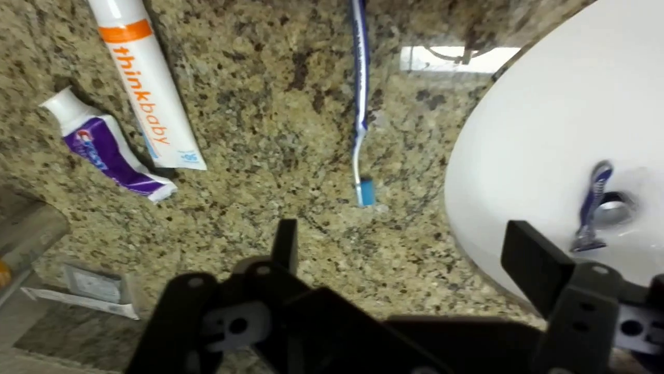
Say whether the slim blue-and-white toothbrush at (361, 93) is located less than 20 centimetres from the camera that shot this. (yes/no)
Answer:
no
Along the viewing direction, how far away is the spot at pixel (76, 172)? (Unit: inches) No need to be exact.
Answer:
16 inches from the camera.
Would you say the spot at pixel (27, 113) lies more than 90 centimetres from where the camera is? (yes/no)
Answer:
no
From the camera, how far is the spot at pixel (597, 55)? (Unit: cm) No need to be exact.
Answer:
That's 25 centimetres.
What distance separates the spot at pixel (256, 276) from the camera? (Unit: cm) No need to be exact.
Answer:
Around 11 centimetres.
